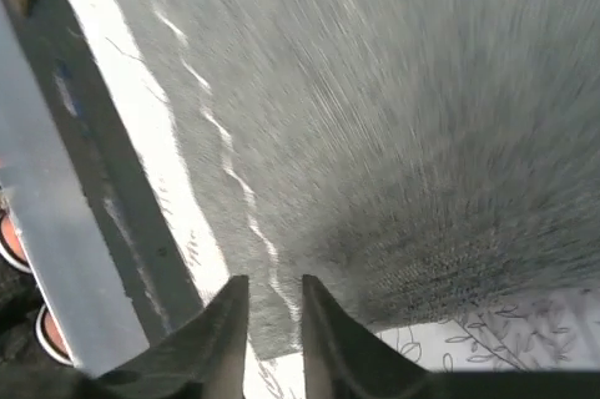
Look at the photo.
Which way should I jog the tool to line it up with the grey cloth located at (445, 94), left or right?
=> right
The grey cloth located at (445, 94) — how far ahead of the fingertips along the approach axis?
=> 0.7in
